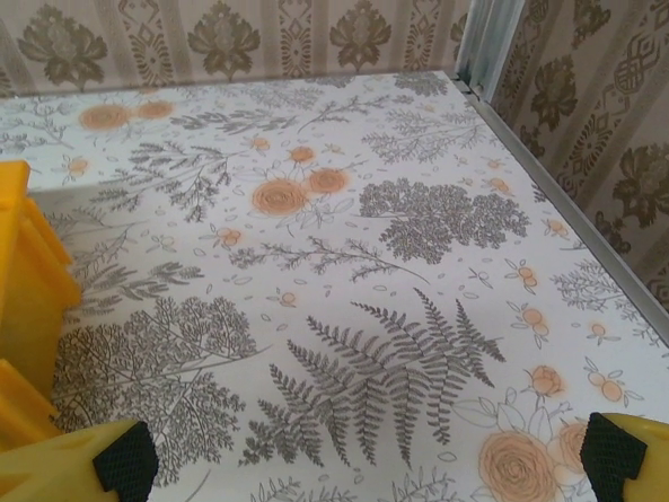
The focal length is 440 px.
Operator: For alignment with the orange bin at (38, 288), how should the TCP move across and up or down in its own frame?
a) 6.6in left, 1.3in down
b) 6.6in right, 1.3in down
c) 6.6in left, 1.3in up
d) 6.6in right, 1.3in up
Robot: a
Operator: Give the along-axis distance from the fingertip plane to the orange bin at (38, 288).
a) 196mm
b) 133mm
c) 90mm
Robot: b
